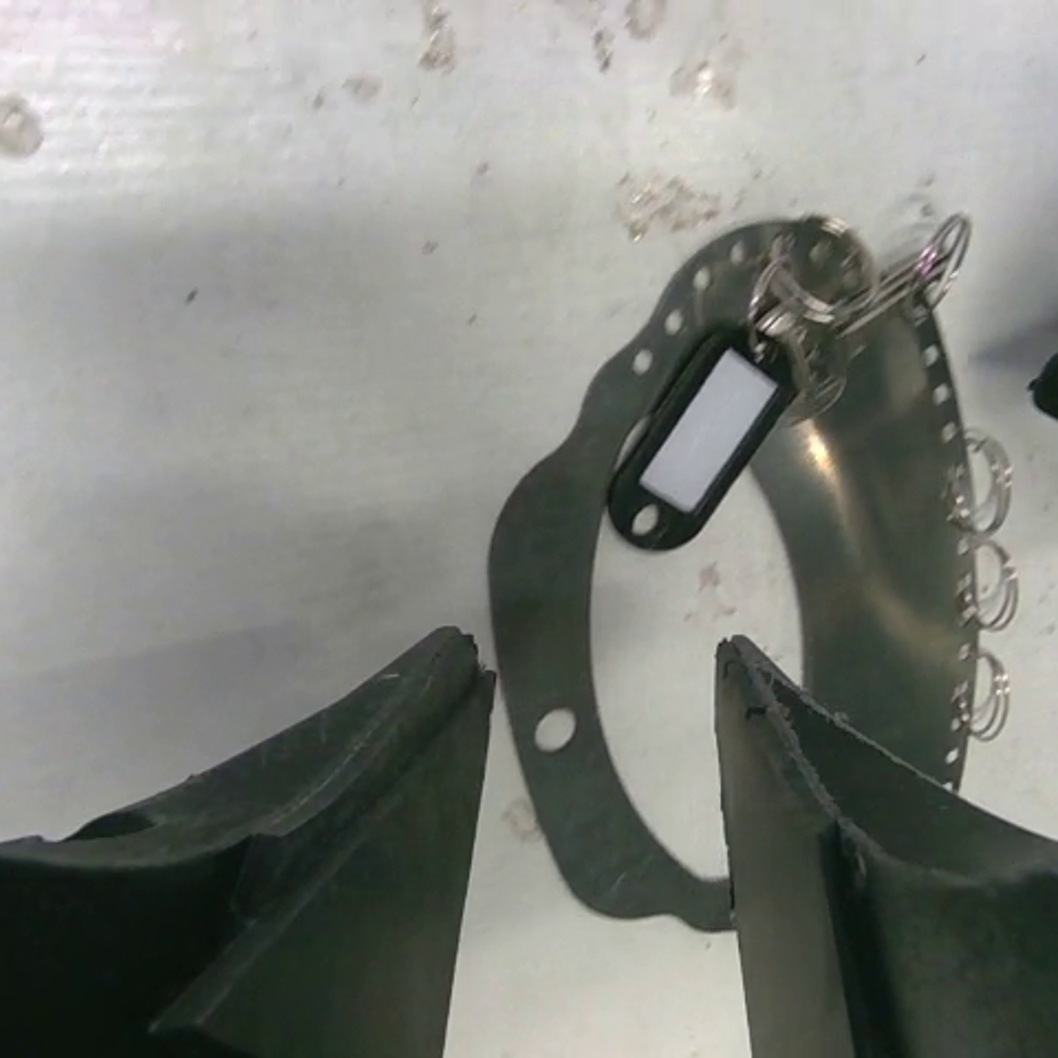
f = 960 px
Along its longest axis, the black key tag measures 47 mm.
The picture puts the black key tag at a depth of 188 mm.
